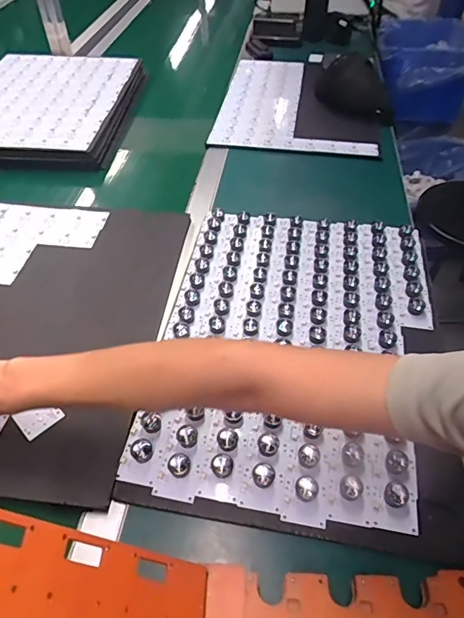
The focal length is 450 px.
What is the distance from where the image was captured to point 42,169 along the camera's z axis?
2.903 ft

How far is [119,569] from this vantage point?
1.060 ft

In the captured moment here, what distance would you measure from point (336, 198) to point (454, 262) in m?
0.96

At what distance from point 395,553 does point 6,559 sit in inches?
13.38

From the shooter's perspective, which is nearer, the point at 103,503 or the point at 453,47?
the point at 103,503

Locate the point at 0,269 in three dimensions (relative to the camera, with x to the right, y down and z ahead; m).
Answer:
(-0.344, -0.059, 0.666)

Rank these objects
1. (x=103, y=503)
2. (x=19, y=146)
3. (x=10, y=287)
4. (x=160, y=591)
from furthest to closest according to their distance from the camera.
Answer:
1. (x=19, y=146)
2. (x=10, y=287)
3. (x=103, y=503)
4. (x=160, y=591)

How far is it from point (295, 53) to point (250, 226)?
2.808 feet

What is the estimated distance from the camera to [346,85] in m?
1.05

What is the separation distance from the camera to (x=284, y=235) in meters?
0.73

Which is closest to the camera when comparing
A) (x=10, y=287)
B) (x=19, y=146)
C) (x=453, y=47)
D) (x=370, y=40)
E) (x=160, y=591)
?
(x=160, y=591)

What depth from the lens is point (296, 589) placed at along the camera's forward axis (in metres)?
0.38

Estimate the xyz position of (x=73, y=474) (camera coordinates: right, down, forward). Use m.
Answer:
(-0.164, 0.171, 0.464)

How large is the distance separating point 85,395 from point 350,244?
18.20 inches

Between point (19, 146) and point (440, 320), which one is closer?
point (19, 146)

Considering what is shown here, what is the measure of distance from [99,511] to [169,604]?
14.3cm

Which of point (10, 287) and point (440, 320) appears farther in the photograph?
point (440, 320)

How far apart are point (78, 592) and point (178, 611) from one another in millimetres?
89

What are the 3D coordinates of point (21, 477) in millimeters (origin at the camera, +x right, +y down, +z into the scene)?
(-217, 174, 463)

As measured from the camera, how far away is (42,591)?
282mm

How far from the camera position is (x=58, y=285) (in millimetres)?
675

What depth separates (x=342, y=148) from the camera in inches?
36.13

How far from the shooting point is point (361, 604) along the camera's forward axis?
14.67 inches
